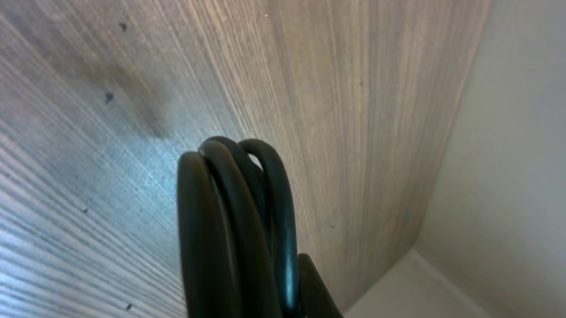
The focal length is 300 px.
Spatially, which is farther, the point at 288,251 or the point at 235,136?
the point at 235,136

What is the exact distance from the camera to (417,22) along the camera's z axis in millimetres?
322

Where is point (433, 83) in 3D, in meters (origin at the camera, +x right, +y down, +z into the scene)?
(0.211, -0.107, 0.420)

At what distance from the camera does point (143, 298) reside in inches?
11.87

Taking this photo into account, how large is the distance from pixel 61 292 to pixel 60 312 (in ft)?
0.082

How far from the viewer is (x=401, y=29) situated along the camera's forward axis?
0.313m

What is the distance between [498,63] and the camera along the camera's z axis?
1.421 ft

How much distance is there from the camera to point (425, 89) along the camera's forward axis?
1.370 feet

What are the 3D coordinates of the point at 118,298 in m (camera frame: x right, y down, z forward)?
(-0.153, 0.130, 0.279)

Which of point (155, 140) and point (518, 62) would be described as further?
point (518, 62)

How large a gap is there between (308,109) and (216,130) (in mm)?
97

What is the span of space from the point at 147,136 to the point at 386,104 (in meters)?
0.284

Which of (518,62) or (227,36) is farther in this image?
(518,62)

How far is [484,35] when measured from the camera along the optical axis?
0.426m

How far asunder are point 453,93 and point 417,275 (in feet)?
2.174

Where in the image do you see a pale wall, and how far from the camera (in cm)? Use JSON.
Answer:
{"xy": [529, 181], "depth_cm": 49.9}

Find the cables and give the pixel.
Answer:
[235, 228]

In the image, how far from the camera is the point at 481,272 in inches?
29.35

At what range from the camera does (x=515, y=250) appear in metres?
0.612
